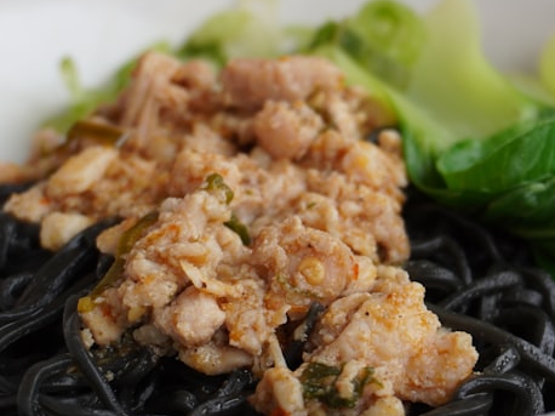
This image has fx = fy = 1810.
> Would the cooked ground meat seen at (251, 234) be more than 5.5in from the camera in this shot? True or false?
True.
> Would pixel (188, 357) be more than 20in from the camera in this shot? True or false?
False.
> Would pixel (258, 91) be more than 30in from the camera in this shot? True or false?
False.
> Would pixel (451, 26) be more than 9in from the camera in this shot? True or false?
True.
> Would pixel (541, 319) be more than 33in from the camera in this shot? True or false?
False.
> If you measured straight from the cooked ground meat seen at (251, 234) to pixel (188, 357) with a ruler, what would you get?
26mm.
